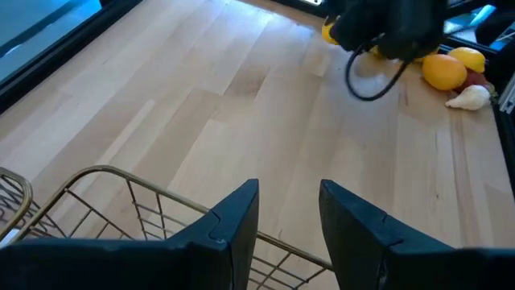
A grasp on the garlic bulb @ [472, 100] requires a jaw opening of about 3.9 centimetres.
